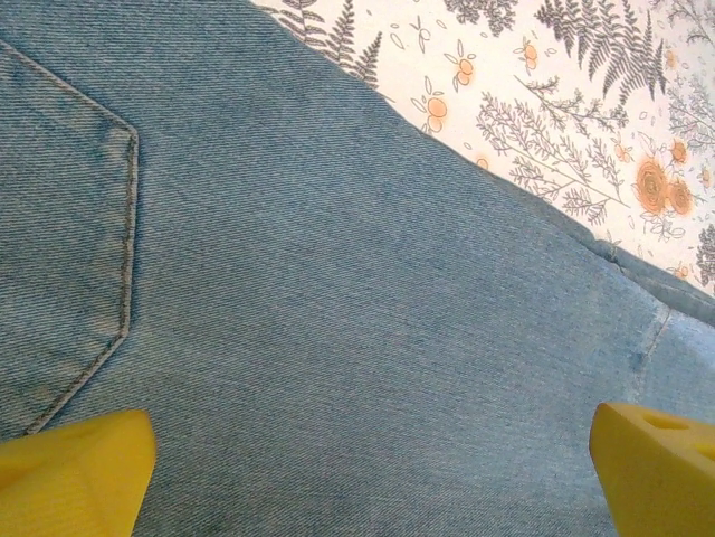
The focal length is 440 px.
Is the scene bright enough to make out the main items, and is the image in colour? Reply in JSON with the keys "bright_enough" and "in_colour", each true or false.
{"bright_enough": true, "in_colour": true}
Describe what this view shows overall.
A blue denim garment fills most of the view, with a stitched pocket at the left and a seam near the right edge. It lies on a white fabric printed with grey ferns and sprigs and orange flowers. Two yellow gripper fingers reach in from the bottom corners.
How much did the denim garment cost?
The photo doesn't show what the denim garment cost, so I can't tell.
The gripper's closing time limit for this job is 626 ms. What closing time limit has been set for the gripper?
626 ms
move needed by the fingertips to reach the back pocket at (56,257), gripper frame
9.8 centimetres left, 1.6 centimetres up and 5.4 centimetres forward, gripper frame.
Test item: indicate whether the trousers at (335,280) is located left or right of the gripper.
I'm going with left.
